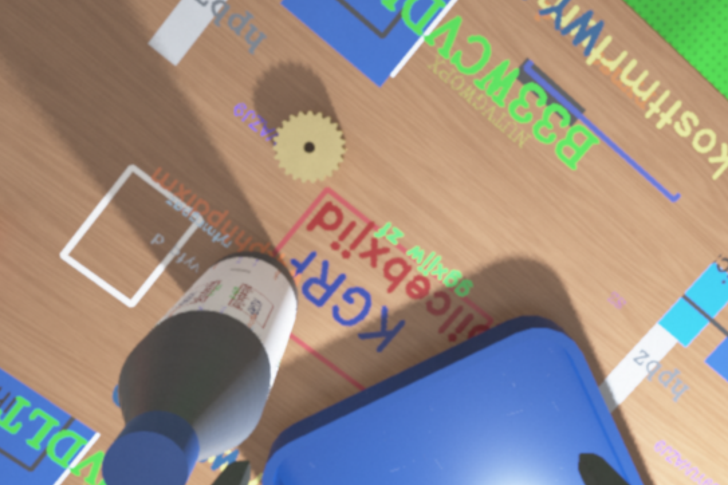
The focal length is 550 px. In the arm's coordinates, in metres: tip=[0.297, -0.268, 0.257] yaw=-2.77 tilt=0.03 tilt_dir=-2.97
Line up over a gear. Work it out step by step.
Gear: at (298, 152)
Where the gripper would land: (382, 205)
Gap right in the image ~ -0.051 m
Gap up in the image ~ 0.036 m
Image right, in the arm's axes = (cos(yaw), sin(yaw)) = (cos(-2.77), sin(-2.77)) = (-0.932, -0.363)
Image up, in the arm's axes = (-sin(yaw), cos(yaw)) = (0.363, -0.932)
Move = gap right * image right + gap up * image up = -0.051 * (-0.932, -0.363) + 0.036 * (0.363, -0.932) = (0.061, -0.015) m
Target = tip + move = (0.297, -0.268) + (0.061, -0.015) = (0.358, -0.283) m
Length of the move = sqrt(0.061**2 + (-0.015)**2) = 0.063 m
Lined up before moving (within 0.02 m)? 0.063 >= 0.02, so no
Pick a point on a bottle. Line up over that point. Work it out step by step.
Bottle: at (200, 377)
Where the gripper would land: (382, 205)
Gap right in the image ~ -0.078 m
Gap up in the image ~ -0.044 m
Image right, in the arm's axes = (cos(yaw), sin(yaw)) = (cos(-2.77), sin(-2.77)) = (-0.932, -0.363)
Image up, in the arm's axes = (-sin(yaw), cos(yaw)) = (0.363, -0.932)
Move = gap right * image right + gap up * image up = -0.078 * (-0.932, -0.363) + (-0.044) * (0.363, -0.932) = (0.057, 0.069) m
Target = tip + move = (0.297, -0.268) + (0.057, 0.069) = (0.354, -0.199) m
Length of the move = sqrt(0.057**2 + 0.069**2) = 0.089 m
Lined up before moving (within 0.02 m)? 0.089 >= 0.02, so no
